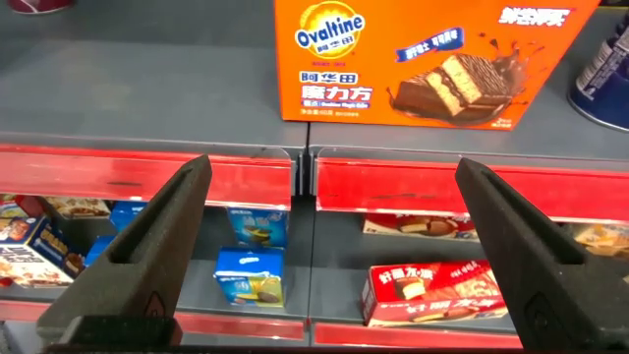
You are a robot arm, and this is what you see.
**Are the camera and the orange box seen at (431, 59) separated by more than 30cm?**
No.

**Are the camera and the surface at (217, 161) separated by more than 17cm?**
Yes.

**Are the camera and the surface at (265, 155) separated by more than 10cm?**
Yes.

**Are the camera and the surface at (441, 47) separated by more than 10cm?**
Yes.

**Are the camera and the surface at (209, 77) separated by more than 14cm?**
Yes.

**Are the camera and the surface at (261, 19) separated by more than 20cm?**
Yes.

